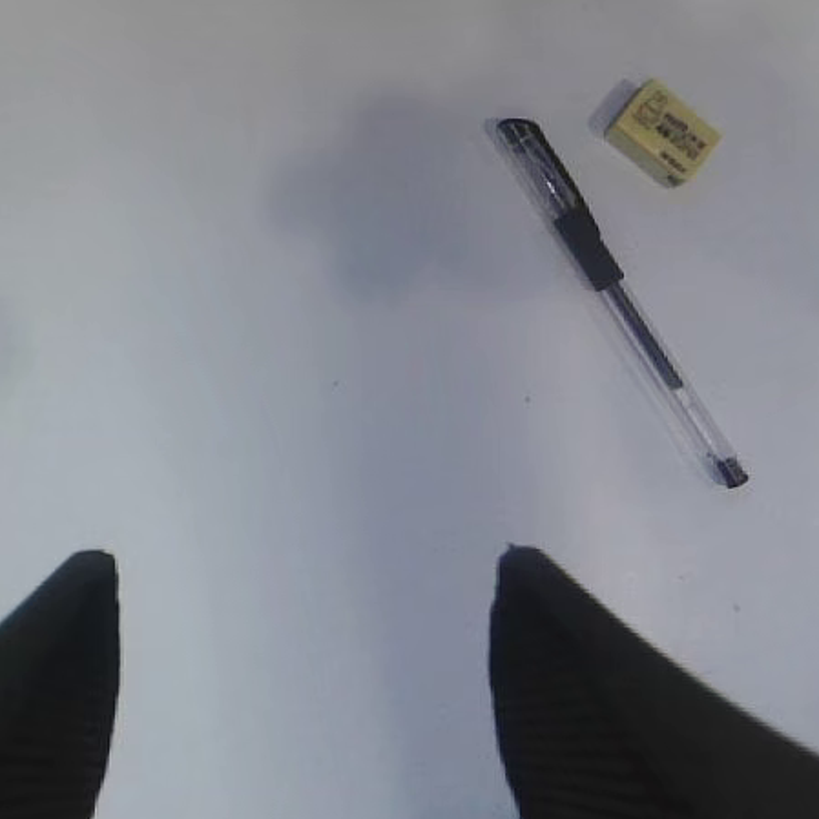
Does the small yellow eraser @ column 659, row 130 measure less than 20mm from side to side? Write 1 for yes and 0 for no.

0

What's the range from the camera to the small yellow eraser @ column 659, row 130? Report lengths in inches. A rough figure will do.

12in.

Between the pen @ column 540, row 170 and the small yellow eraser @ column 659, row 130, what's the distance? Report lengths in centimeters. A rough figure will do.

4cm.

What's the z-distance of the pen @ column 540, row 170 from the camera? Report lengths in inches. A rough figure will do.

12in.

